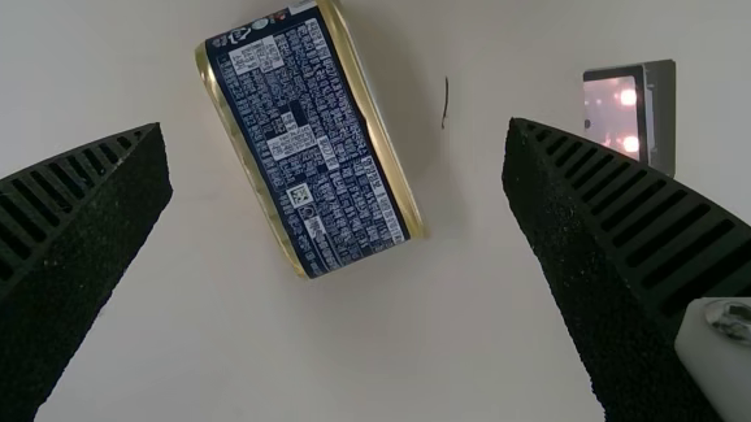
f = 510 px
<question>How broad is the can? Give it in centimetres. Roughly is fine.</question>
<answer>5</answer>
<question>What depth does the camera see the can at? Give it in centimetres. Roughly is fine.</question>
<answer>17</answer>
<question>Please estimate the real-world length of the can, taking its longest visible dimension. Give it in centimetres. Roughly is fine.</question>
<answer>9</answer>
